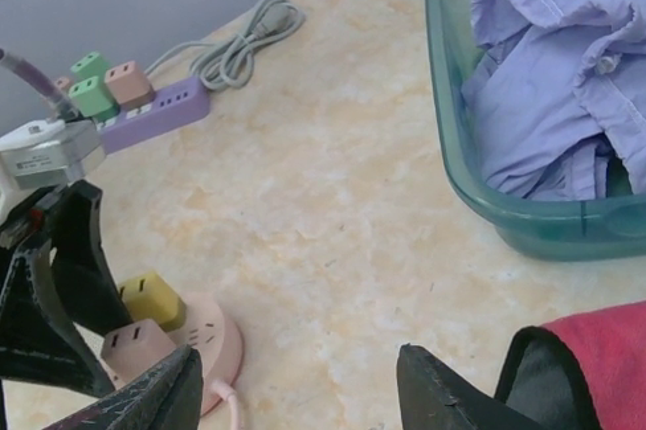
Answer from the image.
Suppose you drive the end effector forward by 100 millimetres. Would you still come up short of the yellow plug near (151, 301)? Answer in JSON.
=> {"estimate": true}
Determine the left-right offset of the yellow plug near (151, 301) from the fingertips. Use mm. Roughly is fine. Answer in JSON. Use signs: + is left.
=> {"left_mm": 118}
